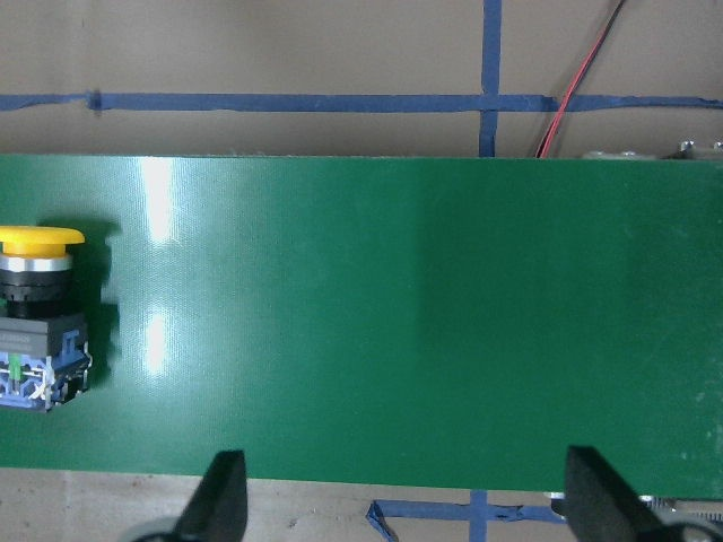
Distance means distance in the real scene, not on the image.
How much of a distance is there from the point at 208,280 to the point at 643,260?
0.198 m

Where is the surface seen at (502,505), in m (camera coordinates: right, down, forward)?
(0.082, 0.139, 0.311)

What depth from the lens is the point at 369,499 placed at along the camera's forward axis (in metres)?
0.316

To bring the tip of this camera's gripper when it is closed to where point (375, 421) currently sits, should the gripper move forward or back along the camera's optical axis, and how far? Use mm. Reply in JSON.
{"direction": "forward", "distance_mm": 81}

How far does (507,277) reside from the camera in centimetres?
23.7

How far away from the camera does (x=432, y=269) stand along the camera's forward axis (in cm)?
23.9

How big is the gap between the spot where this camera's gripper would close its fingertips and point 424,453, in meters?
0.085

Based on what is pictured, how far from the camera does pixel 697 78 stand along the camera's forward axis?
29.8 centimetres

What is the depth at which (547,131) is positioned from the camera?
30.2 centimetres

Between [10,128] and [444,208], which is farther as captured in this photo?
[10,128]

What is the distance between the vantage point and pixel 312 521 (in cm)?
31.8

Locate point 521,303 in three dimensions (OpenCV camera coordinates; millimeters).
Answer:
(71, 15, 237)

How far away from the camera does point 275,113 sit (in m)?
0.312

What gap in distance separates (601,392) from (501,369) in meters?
0.045

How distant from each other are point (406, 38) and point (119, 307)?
0.707ft

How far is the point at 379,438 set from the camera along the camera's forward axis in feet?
0.791

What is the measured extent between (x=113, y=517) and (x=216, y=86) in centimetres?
27.2

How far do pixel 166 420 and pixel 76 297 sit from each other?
7.3 cm

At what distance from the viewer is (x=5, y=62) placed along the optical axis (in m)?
0.321

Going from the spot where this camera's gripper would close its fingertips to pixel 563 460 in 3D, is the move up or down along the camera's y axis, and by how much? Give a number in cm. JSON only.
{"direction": "down", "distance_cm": 2.7}

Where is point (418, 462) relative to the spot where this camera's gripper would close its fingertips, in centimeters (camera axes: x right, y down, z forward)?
(1.3, 3.0, 8.0)

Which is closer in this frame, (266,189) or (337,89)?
(266,189)

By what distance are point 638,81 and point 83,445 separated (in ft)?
1.155

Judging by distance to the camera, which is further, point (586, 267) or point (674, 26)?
point (674, 26)

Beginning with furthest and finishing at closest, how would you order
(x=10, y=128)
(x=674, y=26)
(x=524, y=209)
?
(x=10, y=128)
(x=674, y=26)
(x=524, y=209)

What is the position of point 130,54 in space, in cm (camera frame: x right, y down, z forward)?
(-14.1, -13.1, 31.6)

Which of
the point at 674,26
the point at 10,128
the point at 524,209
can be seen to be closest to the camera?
the point at 524,209
